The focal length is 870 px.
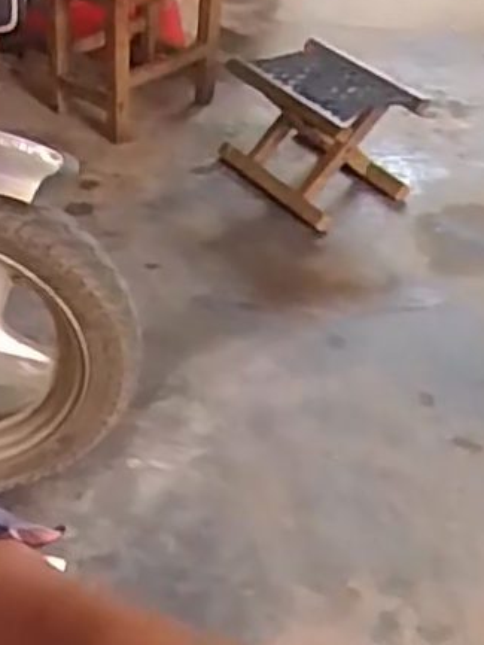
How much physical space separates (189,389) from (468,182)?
29.04 inches

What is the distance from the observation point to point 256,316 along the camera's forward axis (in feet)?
4.102

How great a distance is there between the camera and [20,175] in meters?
0.735

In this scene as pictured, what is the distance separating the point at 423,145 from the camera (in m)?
1.639

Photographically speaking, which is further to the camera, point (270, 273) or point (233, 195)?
point (233, 195)

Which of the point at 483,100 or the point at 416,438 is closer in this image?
the point at 416,438

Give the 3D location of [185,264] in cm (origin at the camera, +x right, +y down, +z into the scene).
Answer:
(-8.7, -9.0, 133.6)

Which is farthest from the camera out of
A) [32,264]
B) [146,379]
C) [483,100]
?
[483,100]

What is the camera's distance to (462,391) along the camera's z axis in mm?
1171

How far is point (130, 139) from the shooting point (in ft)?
5.394

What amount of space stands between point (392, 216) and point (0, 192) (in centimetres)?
89.1

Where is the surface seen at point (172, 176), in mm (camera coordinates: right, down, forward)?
(-124, -258, 1522)

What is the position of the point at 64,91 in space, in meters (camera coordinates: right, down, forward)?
(-0.343, -0.447, 1.648)

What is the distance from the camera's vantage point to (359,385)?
3.780 ft

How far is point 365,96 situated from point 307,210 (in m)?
0.214

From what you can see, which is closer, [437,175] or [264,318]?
[264,318]

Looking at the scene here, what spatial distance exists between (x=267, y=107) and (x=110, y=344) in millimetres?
998

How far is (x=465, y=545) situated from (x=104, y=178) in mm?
876

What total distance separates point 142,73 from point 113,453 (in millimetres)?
846

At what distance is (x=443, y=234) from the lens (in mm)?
1437

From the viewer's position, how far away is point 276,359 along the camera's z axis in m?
1.176

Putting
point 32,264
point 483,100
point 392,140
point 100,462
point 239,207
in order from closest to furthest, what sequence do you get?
point 32,264
point 100,462
point 239,207
point 392,140
point 483,100

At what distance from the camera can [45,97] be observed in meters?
1.694
